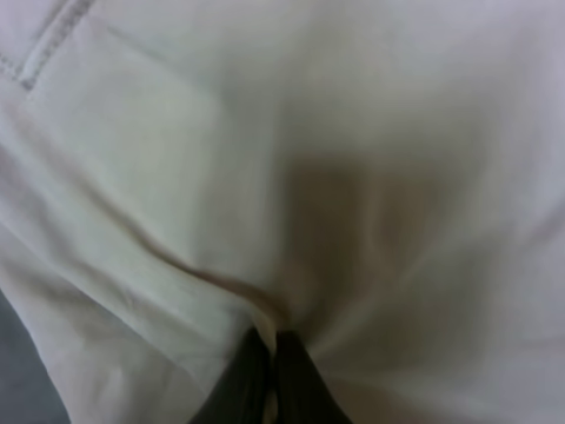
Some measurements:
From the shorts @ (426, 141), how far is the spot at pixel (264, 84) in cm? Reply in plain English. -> They're about 4.9 centimetres apart.
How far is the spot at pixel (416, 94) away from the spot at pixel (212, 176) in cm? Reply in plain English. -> I'd say 6.3 centimetres.
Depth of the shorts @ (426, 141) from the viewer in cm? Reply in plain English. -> Maybe 10.8 centimetres.
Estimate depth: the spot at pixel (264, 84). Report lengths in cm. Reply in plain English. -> Somewhere near 11.1 centimetres.
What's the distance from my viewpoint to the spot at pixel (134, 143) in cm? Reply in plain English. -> Maybe 11.6 centimetres.
